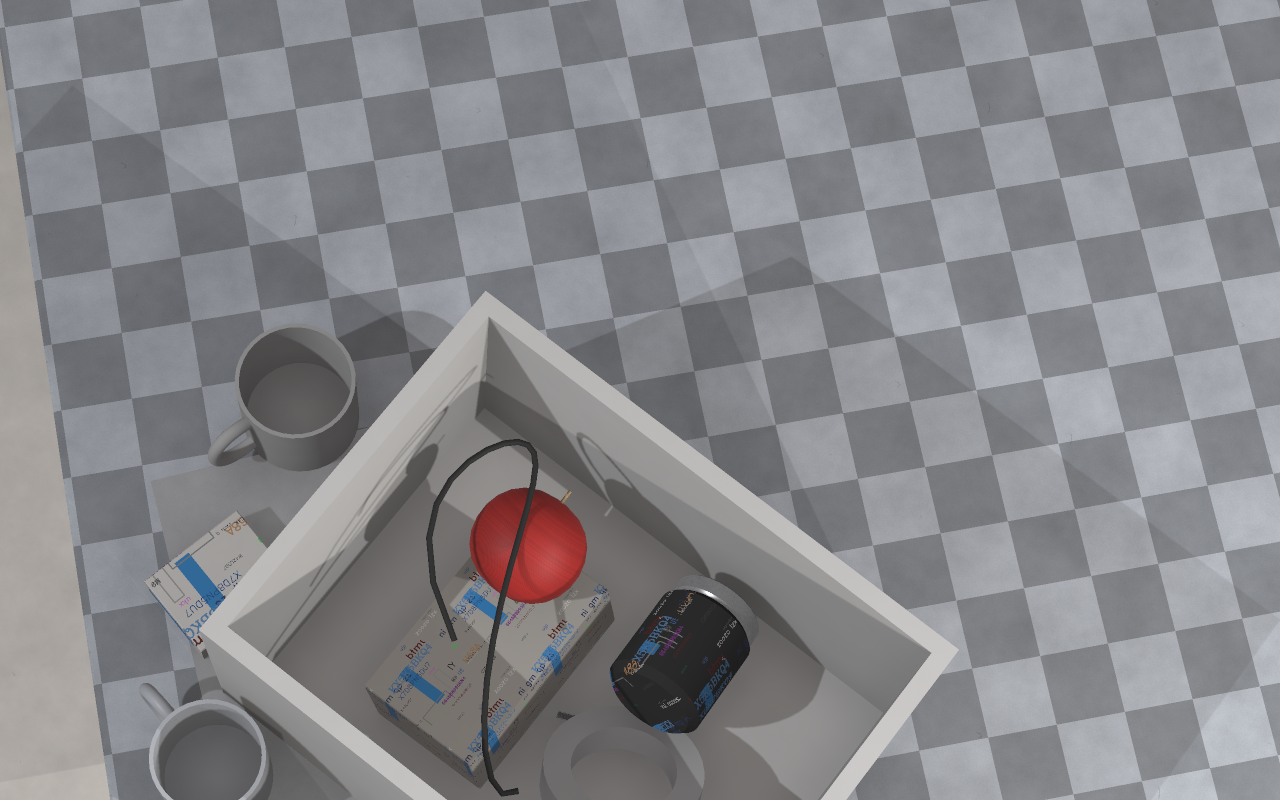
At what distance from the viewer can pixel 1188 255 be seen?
7.276ft

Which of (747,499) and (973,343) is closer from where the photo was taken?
(747,499)

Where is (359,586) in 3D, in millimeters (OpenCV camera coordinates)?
(-206, 137, 2096)

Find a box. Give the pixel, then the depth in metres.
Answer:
(205, 575), 2.066 metres

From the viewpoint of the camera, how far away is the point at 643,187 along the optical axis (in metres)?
2.204

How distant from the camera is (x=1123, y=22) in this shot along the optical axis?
7.453 ft

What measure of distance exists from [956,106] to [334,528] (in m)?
0.628

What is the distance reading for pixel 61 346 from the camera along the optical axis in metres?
2.137

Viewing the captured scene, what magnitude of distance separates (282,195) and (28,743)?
1.007 meters

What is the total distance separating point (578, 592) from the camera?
2024mm

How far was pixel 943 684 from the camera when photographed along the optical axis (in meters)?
2.107

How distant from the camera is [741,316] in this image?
2179 mm

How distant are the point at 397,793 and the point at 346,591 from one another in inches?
10.31

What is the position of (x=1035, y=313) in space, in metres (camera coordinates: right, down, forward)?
(0.304, -0.067, 2.195)

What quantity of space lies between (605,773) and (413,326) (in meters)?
0.369

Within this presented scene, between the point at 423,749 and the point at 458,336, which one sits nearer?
the point at 458,336

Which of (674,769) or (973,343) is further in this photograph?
(973,343)

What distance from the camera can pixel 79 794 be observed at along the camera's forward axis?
116.44 inches
